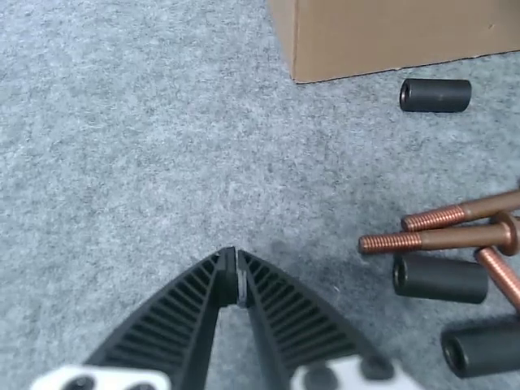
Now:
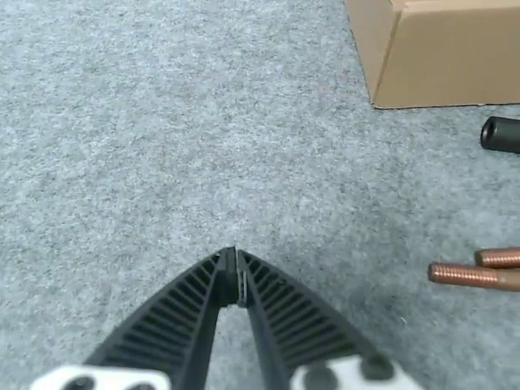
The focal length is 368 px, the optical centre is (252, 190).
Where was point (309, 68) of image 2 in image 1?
[229, 50]
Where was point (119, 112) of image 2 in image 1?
[34, 118]
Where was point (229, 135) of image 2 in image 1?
[152, 128]
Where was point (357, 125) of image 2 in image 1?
[280, 103]
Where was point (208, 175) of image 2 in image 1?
[133, 172]
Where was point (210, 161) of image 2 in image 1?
[135, 157]
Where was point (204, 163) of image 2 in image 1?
[128, 161]
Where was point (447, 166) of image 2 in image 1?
[370, 132]
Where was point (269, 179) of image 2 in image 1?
[196, 168]
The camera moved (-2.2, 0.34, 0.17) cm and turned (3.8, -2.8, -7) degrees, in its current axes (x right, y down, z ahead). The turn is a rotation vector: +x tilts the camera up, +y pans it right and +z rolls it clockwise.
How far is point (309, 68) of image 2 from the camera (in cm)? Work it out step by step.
Same point in image 1: (229, 50)
Lens distortion: small
Corrected for the turn = (229, 50) rotated by (-3.8, 2.8, 7) degrees = (263, 77)
Shift in x = 263 - 309 = -46 px
Pixels from centre = 263 - 252 = 11 px
Depth = (focal length * move right - pixels from centre * move ahead) / shift = (368 * (-2.2) - 11 * 0.17) / (-46) = (-809.6 - 1.87) / (-46) = -811.47 / (-46) = 17.6 cm
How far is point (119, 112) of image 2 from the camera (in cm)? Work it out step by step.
Same point in image 1: (34, 118)
Lens distortion: small
Corrected for the turn = (34, 118) rotated by (-3.8, 2.8, 7) degrees = (69, 121)
Shift in x = 69 - 119 = -50 px
Pixels from centre = 69 - 252 = -183 px
Depth = (focal length * move right - pixels from centre * move ahead) / shift = (368 * (-2.2) - (-183) * 0.17) / (-50) = (-809.6 - (-31.11)) / (-50) = -778.49 / (-50) = 15.6 cm
